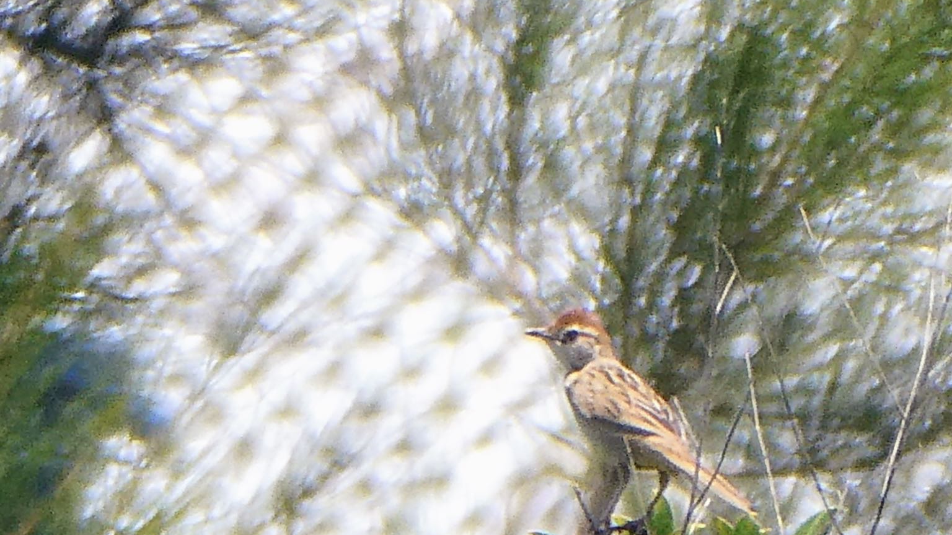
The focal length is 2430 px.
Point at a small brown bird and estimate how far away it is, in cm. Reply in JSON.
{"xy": [625, 417], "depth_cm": 180.7}
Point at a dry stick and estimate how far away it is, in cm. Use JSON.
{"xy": [771, 489], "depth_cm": 142.4}
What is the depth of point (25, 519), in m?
1.59
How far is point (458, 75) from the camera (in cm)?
186.5
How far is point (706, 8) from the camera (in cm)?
180.2
